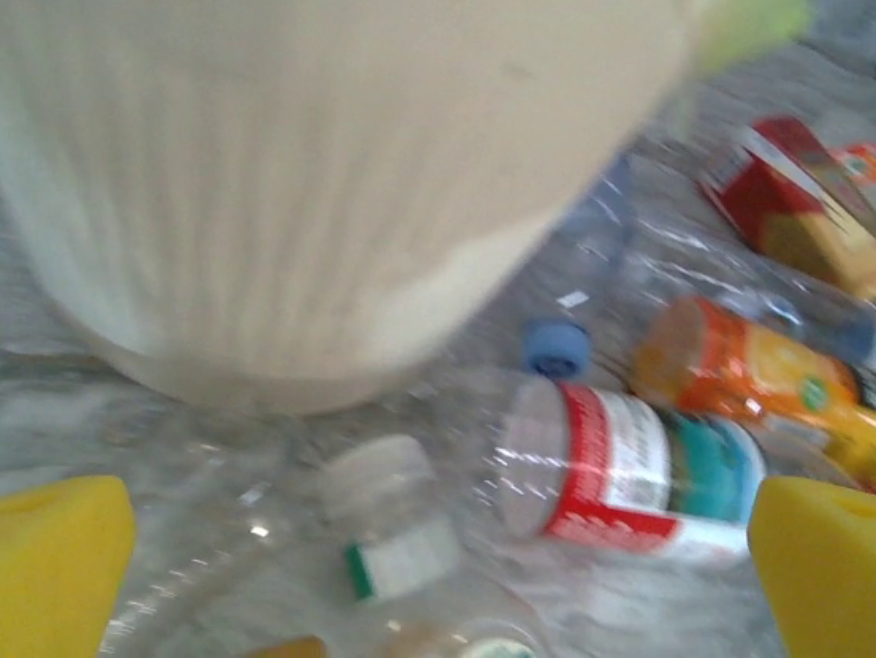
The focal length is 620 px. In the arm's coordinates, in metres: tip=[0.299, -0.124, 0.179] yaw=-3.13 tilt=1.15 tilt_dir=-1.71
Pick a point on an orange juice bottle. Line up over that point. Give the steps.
Orange juice bottle: at (702, 360)
Spot straight below the gripper: (306, 643)
Error right in the image: about 0.161 m
Error up in the image: about 0.118 m
Image right, in the arm's axes = (cos(yaw), sin(yaw)) = (cos(-3.13), sin(-3.13)) = (-1.000, -0.012)
Image up, in the arm's axes = (-sin(yaw), cos(yaw)) = (0.012, -1.000)
Move = error right * image right + error up * image up = 0.161 * (-1.000, -0.012) + 0.118 * (0.012, -1.000) = (-0.160, -0.120) m
Target = tip + move = (0.299, -0.124) + (-0.160, -0.120) = (0.139, -0.244) m
Length of the move = sqrt((-0.160)^2 + (-0.120)^2) = 0.200 m
Lined up to begin with (within 0.02 m)? 0.200 >= 0.02, so no
